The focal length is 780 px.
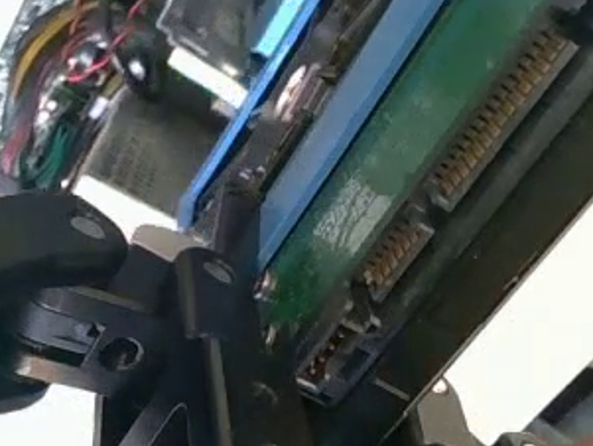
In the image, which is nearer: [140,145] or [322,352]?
[322,352]

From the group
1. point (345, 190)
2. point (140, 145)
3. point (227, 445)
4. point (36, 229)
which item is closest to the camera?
point (227, 445)

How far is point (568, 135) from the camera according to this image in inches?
4.03

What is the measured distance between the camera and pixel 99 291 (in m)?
0.104

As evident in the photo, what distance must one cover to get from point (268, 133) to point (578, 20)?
8.5 cm

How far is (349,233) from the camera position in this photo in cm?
11.9

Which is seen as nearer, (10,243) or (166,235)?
(10,243)

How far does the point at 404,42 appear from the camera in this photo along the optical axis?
4.96 inches

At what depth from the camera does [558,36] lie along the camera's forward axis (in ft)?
0.332

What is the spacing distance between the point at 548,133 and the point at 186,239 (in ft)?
0.193

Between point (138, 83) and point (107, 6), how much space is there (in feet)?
0.122

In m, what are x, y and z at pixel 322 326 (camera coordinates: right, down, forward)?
(0.004, 0.015, 0.116)

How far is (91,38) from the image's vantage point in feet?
1.185

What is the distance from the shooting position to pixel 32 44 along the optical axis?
35.8 centimetres

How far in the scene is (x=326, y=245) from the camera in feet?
0.409

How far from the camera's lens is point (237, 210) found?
14.9 cm

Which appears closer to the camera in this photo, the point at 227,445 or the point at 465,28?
the point at 227,445

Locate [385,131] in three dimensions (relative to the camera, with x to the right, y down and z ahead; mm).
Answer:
(14, -14, 125)

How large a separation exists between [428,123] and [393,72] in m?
0.018

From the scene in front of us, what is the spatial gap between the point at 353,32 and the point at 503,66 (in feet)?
0.194

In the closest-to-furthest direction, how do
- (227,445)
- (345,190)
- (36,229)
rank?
(227,445)
(36,229)
(345,190)

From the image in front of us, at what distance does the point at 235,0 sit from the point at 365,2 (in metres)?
0.164

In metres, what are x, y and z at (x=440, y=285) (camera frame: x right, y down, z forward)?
(0.020, 0.009, 0.110)
